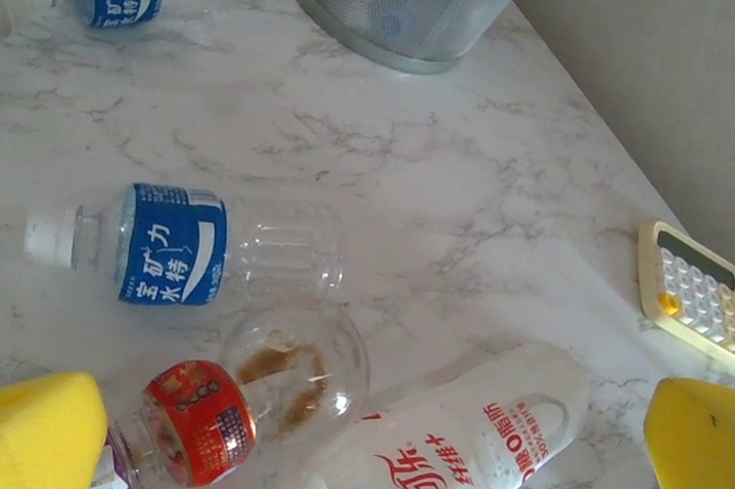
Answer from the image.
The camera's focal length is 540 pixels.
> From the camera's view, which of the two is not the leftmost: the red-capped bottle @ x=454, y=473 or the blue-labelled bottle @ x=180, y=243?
The red-capped bottle.
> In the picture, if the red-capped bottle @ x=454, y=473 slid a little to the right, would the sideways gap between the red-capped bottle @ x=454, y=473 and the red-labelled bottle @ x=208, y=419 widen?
Yes.
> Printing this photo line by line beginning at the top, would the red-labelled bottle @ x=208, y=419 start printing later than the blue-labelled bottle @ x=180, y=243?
Yes.
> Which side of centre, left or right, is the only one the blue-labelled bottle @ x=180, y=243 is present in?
Left.
